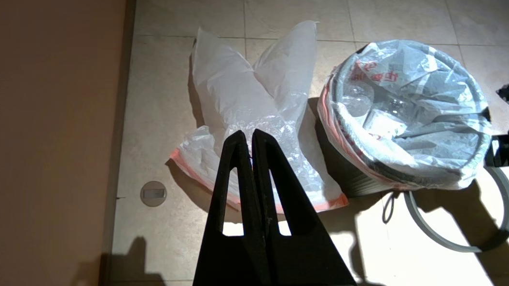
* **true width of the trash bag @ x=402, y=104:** 10.4 inches
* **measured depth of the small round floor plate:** 30.1 inches
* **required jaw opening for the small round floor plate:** 2.4 inches
